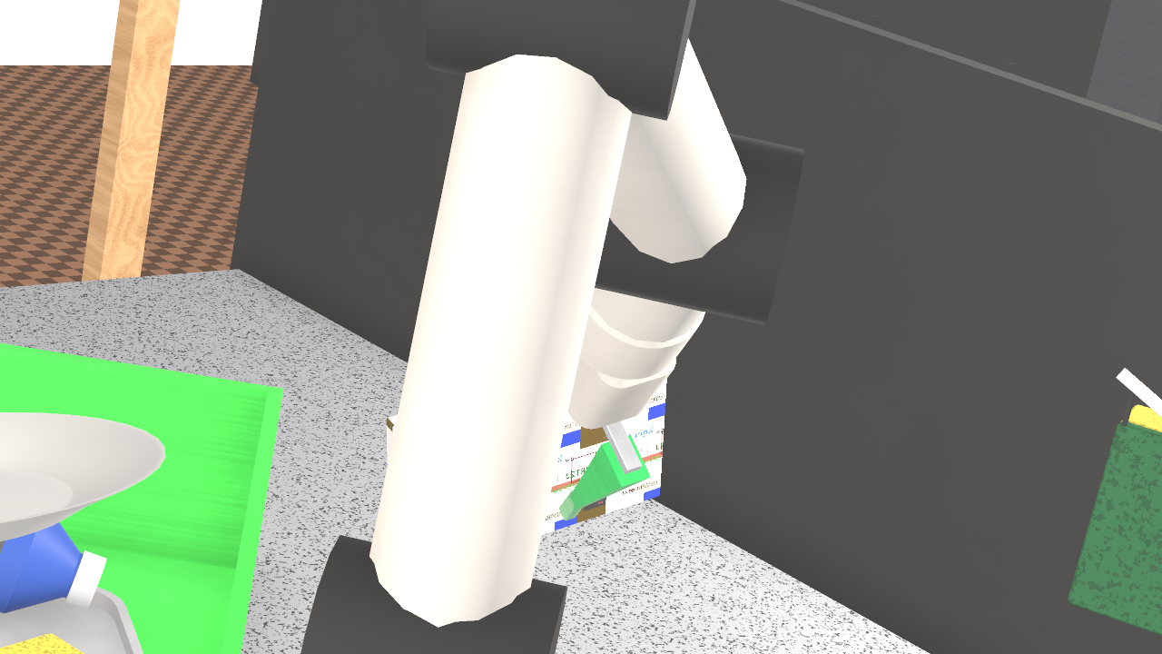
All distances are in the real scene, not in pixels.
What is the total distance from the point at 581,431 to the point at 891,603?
0.281m

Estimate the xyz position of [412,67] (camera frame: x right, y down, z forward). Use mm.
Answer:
(-132, -203, 1789)

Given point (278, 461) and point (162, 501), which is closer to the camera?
point (162, 501)

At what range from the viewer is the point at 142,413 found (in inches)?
53.40

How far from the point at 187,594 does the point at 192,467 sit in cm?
7.7

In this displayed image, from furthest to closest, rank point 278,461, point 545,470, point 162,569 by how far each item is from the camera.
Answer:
point 278,461 → point 162,569 → point 545,470

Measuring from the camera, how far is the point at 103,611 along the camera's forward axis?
1298 millimetres

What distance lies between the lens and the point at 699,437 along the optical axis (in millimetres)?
1609

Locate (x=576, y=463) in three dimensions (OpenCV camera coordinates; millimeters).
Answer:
(-3, 81, 1361)

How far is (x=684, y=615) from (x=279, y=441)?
33.1 cm

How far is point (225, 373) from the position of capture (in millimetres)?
1718

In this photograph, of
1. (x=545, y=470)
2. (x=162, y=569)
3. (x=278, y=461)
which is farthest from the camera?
(x=278, y=461)

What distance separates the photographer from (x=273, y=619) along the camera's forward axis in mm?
1345

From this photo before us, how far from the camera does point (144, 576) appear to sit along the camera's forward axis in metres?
1.358

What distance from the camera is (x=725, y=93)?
5.139 feet

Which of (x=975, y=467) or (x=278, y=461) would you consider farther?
(x=278, y=461)

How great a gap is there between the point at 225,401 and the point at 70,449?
0.463 ft

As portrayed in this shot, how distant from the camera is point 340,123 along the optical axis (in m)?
1.856

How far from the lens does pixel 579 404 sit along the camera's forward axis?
1231 mm

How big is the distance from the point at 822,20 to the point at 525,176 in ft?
2.220

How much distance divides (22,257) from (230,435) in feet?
11.463

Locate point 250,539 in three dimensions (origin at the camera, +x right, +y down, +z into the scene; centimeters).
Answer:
(-16.7, 10.7, 115.3)
